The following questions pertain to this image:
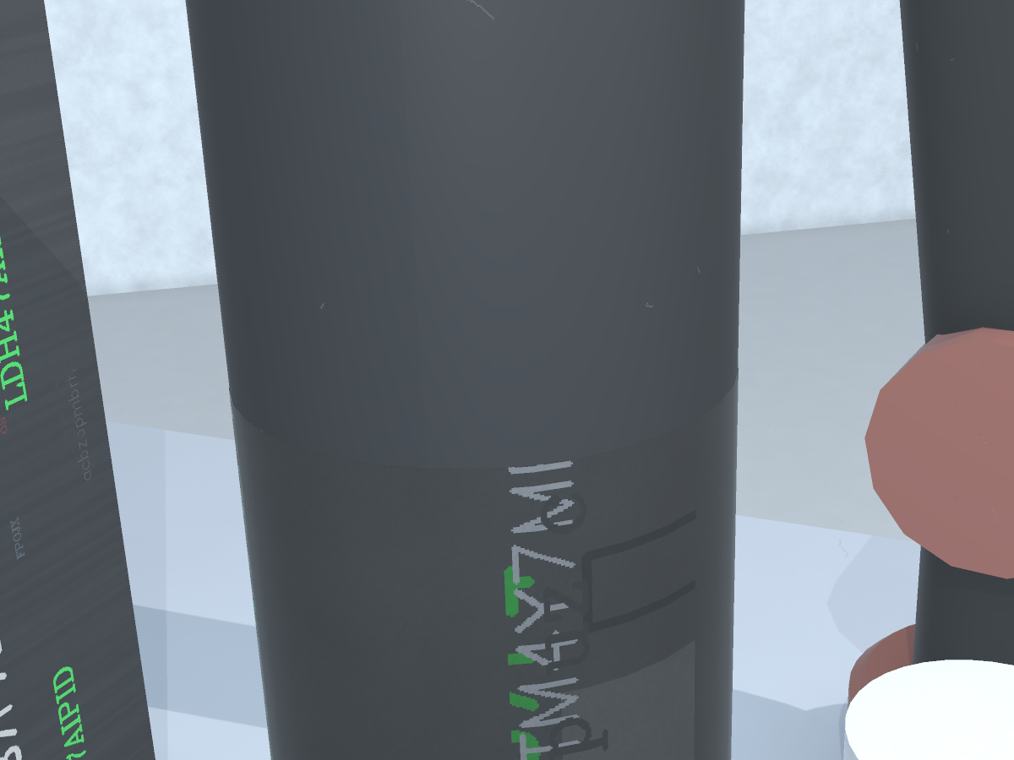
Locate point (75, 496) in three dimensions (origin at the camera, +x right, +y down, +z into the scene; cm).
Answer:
(-9.6, 2.6, 34.1)

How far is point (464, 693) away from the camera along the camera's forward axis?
0.794 ft

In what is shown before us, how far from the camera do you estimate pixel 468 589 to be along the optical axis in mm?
235

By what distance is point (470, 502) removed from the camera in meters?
0.229

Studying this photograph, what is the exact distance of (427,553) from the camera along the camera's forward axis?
233 millimetres

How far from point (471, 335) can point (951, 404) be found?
0.152 m

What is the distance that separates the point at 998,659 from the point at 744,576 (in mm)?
155

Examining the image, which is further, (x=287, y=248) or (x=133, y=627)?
(x=133, y=627)

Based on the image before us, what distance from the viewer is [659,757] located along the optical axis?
258mm

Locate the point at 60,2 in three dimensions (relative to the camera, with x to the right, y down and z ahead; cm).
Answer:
(-94.7, -80.2, 325.0)

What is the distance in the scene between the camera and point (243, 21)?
0.215 metres

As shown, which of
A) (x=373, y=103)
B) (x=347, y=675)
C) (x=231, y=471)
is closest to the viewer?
(x=373, y=103)

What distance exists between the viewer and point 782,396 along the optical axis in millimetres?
2782

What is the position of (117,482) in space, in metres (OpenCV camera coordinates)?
(-0.151, 0.040, 0.595)

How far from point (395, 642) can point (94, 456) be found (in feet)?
0.426

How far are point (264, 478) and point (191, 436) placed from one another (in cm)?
39.8

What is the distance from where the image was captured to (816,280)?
11.123 ft

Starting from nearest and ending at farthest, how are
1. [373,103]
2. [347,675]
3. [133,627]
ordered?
[373,103] → [347,675] → [133,627]

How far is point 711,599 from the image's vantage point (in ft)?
0.850

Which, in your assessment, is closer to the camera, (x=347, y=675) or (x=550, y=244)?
(x=550, y=244)

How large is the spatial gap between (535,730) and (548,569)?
0.095 feet

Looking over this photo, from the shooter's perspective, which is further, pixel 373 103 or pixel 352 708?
pixel 352 708

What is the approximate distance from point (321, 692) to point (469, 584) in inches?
1.47
